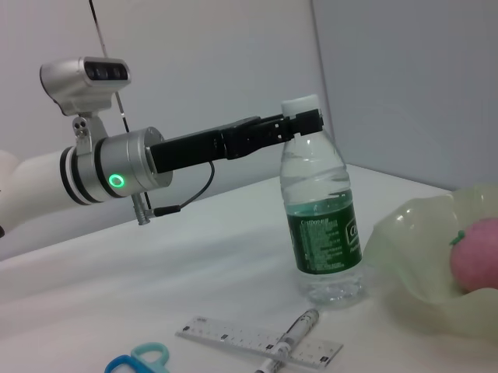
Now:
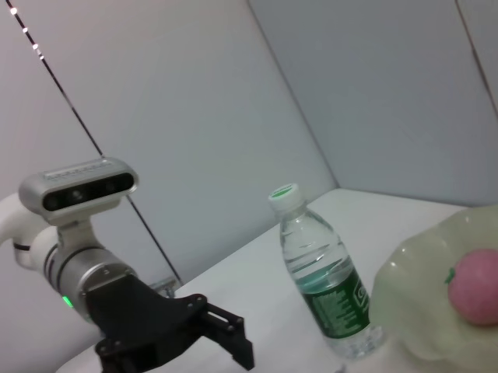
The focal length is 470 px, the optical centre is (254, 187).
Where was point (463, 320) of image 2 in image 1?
[456, 287]
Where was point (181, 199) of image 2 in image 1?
[172, 120]
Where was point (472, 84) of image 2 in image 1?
out of view
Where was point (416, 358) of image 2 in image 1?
[395, 314]
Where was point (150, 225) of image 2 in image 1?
hidden
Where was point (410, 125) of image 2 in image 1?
[439, 95]
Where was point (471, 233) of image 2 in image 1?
[483, 207]
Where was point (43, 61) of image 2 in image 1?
out of view
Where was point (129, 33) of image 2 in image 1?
out of view
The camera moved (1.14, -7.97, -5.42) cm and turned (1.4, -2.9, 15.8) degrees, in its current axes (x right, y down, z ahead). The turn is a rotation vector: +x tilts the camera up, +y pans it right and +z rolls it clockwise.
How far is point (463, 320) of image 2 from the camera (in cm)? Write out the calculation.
In image 1: (456, 287)
Lens distortion: small
Corrected for the turn = (456, 287) rotated by (-1.4, 2.9, -15.8) degrees = (507, 238)
Disparity in y = 238 − 320 = -82 px
Pixels from centre = 238 − 187 = 51 px
Depth = (focal length × move down − pixels from centre × move ahead) / disparity = (470 × (-7.97) − 51 × (-5.42)) / (-82) = (-3745.9 − (-276.42)) / (-82) = -3469.48 / (-82) = 42.3 cm
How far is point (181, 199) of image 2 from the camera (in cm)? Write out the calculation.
In image 1: (172, 120)
Lens distortion: small
Corrected for the turn = (172, 120) rotated by (-1.4, 2.9, -15.8) degrees = (183, 153)
Disparity in y = 153 − 199 = -46 px
Pixels from centre = 153 − 187 = -34 px
Depth = (focal length × move down − pixels from centre × move ahead) / disparity = (470 × (-7.97) − (-34) × (-5.42)) / (-46) = (-3745.9 − 184.28) / (-46) = -3930.18 / (-46) = 85.4 cm
